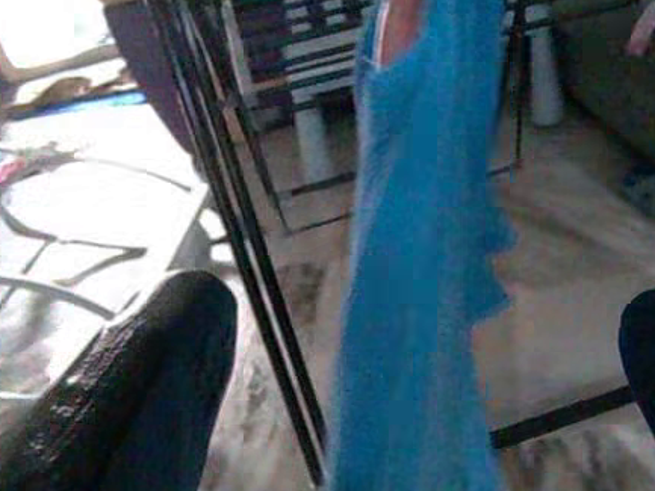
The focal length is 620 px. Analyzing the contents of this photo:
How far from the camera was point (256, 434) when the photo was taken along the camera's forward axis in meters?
0.91

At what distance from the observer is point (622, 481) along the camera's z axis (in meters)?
0.75

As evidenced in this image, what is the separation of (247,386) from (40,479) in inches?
37.01

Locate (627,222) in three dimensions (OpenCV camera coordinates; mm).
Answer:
(573, -44, 1119)

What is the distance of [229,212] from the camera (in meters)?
0.68

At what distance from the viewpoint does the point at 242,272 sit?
0.70 m

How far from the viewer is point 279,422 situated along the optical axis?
2.994 feet

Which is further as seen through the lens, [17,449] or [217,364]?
[217,364]

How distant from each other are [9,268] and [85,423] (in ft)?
4.73

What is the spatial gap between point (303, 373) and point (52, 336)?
2.022ft

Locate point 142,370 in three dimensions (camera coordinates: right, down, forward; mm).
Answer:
(-20, 14, 70)

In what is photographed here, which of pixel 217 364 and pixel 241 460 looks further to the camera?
pixel 241 460

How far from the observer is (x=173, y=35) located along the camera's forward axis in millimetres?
631

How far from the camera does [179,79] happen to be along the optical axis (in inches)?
25.53

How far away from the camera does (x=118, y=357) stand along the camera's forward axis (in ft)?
0.24

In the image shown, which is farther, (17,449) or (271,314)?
(271,314)

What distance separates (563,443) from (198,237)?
71.2 cm

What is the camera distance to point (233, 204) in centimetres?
71.4

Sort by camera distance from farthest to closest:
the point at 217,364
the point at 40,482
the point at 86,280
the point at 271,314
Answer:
the point at 86,280, the point at 271,314, the point at 217,364, the point at 40,482

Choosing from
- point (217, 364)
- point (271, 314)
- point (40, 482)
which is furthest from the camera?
point (271, 314)

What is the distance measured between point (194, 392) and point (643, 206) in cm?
123.3

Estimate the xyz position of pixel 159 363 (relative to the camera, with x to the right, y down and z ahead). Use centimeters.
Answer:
(-1.9, 1.4, 7.3)

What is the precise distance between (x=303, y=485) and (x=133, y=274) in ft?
1.98
